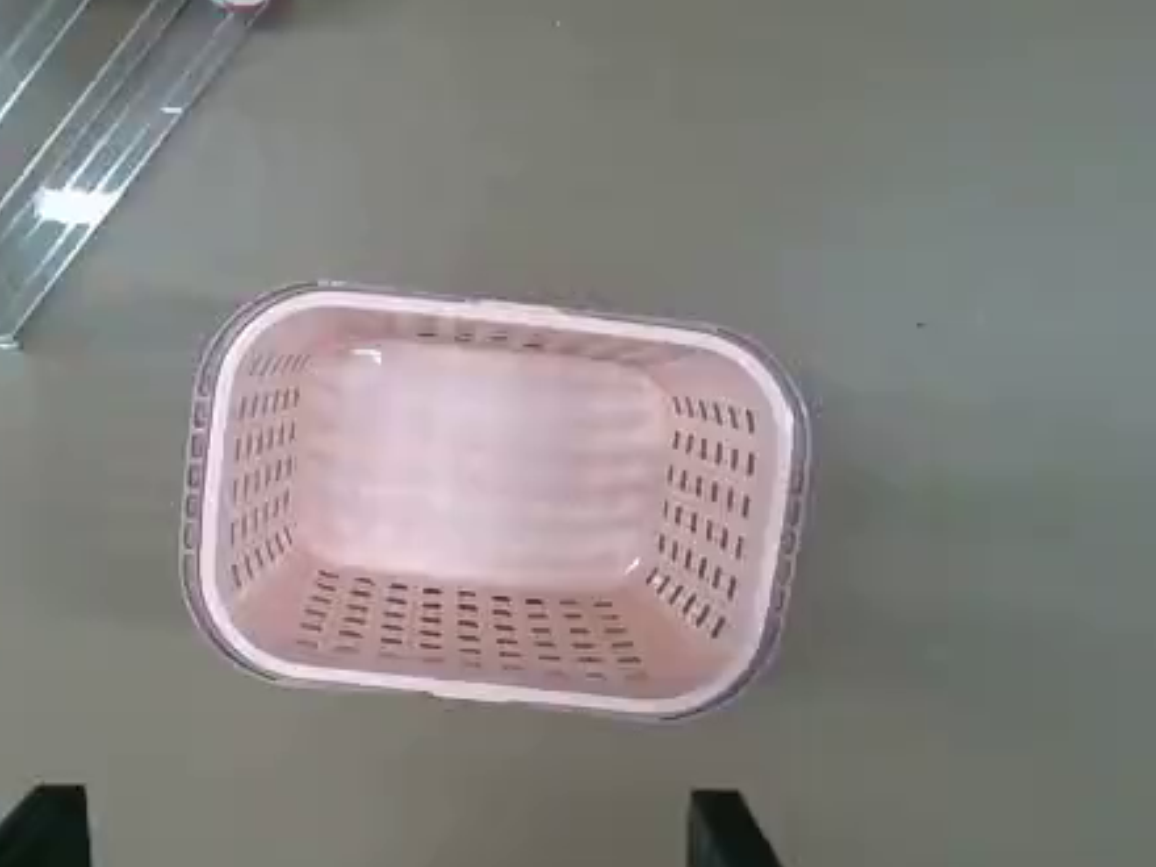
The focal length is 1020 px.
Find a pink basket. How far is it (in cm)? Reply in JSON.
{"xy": [471, 500], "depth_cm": 66.7}
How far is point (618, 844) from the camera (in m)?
0.71
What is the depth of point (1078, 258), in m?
0.66
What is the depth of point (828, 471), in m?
0.68
